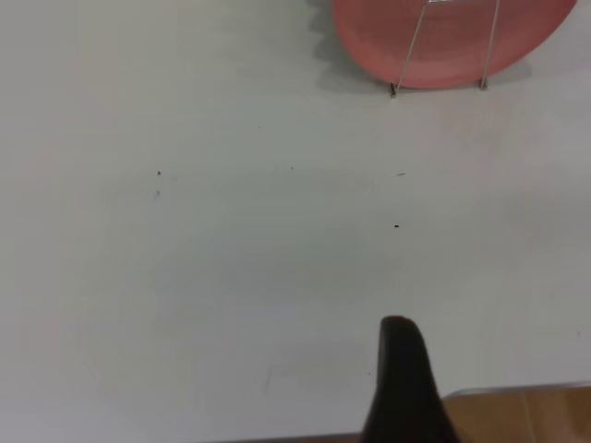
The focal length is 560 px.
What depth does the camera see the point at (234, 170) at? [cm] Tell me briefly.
The distance between the lens and the point at (234, 170) is 50.9 cm.

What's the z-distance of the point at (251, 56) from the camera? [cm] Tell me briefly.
Measured from the camera, the point at (251, 56) is 56.7 cm away.

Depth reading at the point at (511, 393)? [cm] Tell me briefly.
The point at (511, 393) has a depth from the camera of 41.6 cm.

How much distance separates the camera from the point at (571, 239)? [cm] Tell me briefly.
The estimated depth of the point at (571, 239) from the camera is 46.6 cm.

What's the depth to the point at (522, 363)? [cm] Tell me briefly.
The distance between the lens and the point at (522, 363) is 42.4 cm.

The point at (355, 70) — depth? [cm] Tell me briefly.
Looking through the camera, the point at (355, 70) is about 55.4 cm away.

